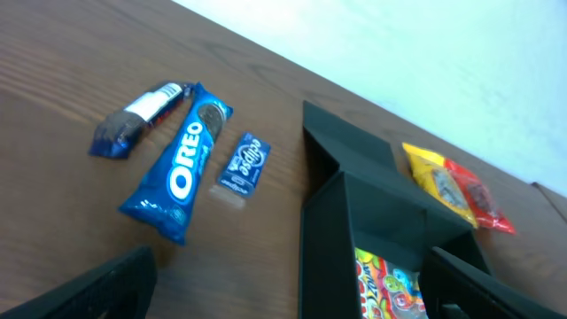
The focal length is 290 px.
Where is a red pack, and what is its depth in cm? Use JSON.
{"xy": [491, 220], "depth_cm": 52.3}
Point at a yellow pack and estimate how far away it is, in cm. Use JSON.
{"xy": [431, 176], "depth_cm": 51.2}
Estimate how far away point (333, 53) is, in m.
0.622
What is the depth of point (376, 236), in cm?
36.9
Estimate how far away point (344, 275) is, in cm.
22.7
